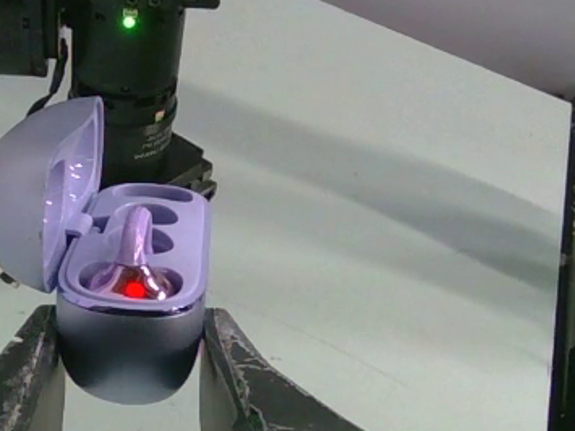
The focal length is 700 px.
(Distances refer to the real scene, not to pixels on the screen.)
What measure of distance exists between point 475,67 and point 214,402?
29.48 inches

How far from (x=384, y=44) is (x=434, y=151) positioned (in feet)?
0.527

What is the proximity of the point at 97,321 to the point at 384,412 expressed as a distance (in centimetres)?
38.5

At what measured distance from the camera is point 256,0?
29.97 inches

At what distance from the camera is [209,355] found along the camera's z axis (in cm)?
11.7

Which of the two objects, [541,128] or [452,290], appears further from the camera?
[541,128]

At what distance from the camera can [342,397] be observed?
0.466 metres

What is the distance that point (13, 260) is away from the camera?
0.381 feet

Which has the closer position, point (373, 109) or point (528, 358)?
point (528, 358)

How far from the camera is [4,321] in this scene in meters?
0.417

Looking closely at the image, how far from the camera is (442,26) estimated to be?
2.784 ft

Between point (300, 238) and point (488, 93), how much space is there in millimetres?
325

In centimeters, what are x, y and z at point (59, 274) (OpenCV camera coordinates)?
(-4.0, 1.0, 11.7)

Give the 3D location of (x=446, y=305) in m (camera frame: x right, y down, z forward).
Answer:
(0.114, 0.068, 0.552)

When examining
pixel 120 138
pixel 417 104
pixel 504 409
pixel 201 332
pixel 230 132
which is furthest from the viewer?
pixel 417 104

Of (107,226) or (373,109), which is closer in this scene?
(107,226)

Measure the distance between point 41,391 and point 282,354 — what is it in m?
0.387

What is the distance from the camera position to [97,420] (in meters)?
0.083

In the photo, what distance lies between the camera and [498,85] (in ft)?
2.575

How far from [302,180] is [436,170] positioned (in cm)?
13.5

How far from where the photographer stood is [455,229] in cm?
61.3

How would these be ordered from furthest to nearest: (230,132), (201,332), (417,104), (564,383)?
(417,104)
(230,132)
(564,383)
(201,332)

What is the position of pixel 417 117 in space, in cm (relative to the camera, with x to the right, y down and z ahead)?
(11.8, -9.3, 70.3)
